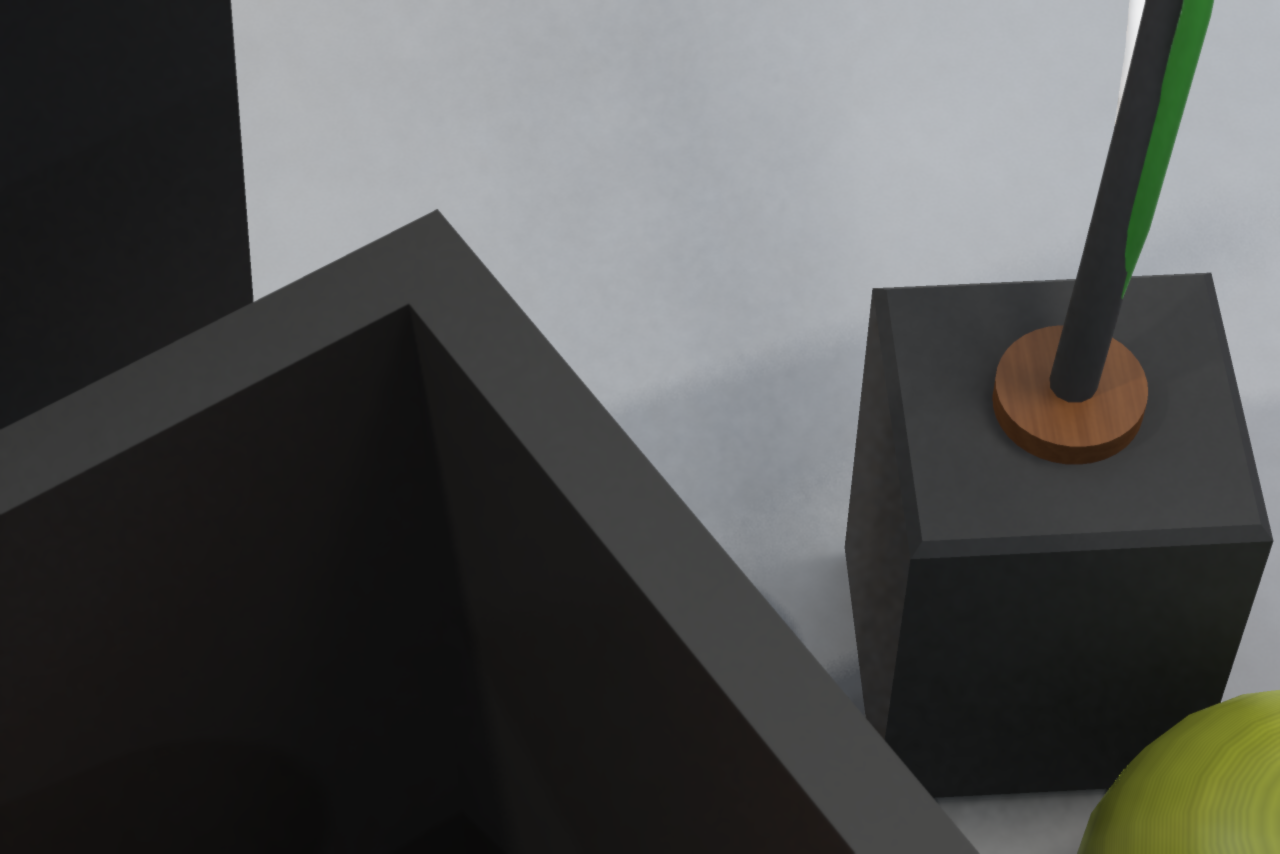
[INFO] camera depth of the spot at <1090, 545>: 44.9 centimetres.
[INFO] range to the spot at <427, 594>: 42.0 centimetres.
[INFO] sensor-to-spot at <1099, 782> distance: 51.2 centimetres.
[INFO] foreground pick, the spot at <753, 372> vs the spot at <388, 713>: The spot at <388, 713>.
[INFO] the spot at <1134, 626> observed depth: 46.9 centimetres.
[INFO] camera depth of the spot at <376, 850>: 46.8 centimetres.
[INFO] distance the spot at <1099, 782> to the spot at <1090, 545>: 7.8 centimetres.
